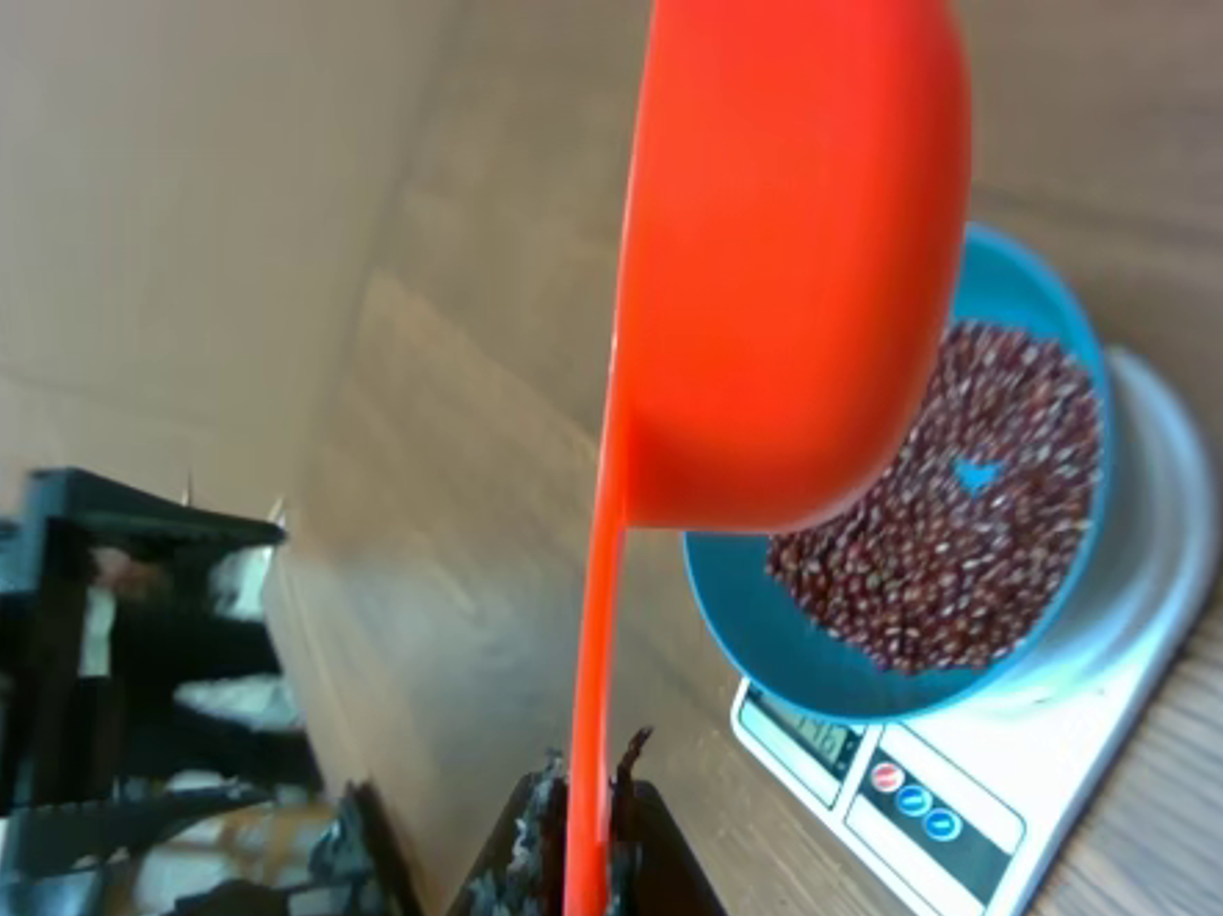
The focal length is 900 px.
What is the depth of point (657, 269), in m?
0.086
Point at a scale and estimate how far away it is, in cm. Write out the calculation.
Pixel: (944, 790)
Opposite edges: (845, 841), (1213, 473)
Size in pixels = √((1213 − 845)² + (841 − 473)²) = 520 px
Real size ≈ 19.8 cm
Distance = focal length × real size ÷ size in pixels = 900 × 19.8 ÷ 520 = 34.3 cm
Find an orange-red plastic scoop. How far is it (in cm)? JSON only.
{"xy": [798, 170], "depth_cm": 8.5}
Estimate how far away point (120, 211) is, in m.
0.830
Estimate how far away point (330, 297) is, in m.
0.976
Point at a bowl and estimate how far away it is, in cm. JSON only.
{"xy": [812, 668], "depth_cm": 32.9}
